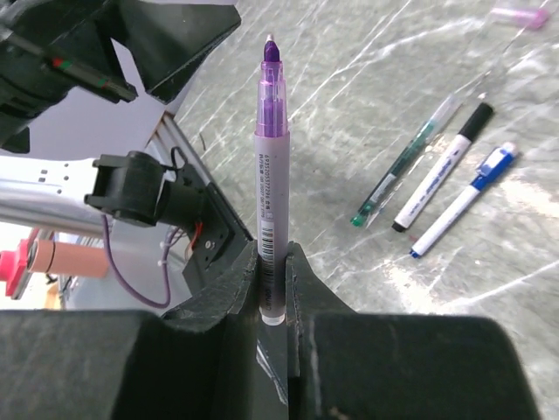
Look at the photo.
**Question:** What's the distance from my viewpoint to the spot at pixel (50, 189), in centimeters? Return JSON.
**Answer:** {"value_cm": 40.8}

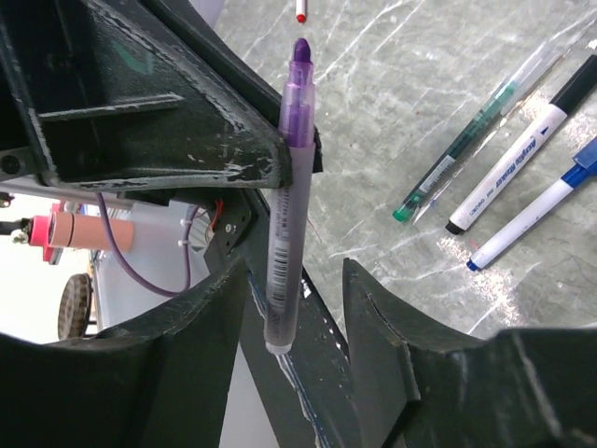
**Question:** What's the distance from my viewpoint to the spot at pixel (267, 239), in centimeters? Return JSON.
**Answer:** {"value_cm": 39.6}

